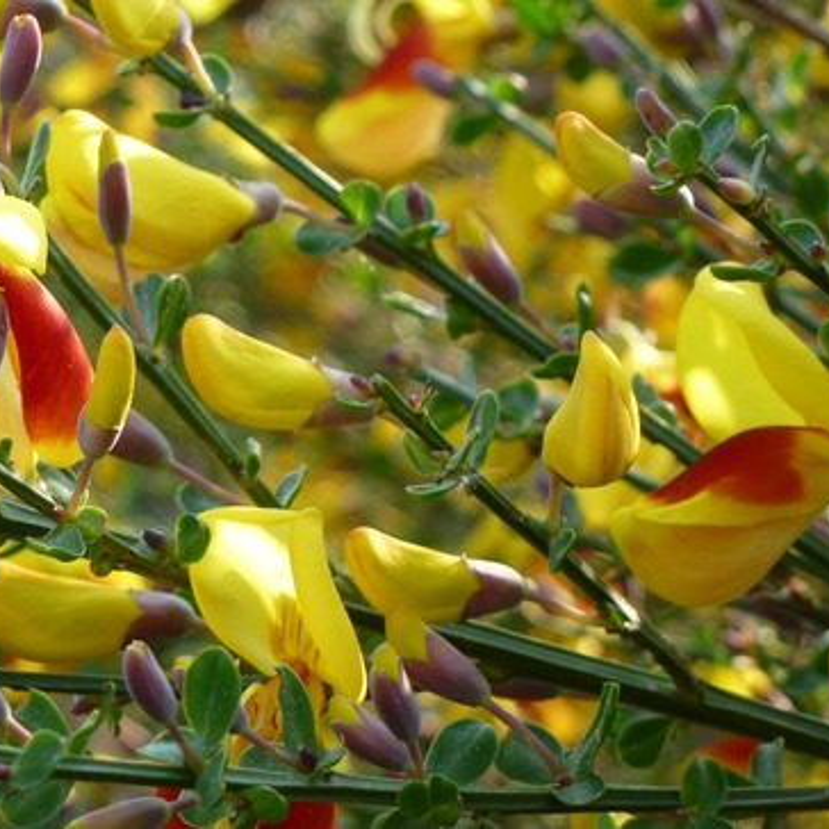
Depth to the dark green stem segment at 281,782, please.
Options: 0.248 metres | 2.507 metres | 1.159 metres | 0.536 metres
0.248 metres

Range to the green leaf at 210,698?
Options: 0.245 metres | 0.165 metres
0.245 metres

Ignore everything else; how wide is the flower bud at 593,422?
0.008 metres.

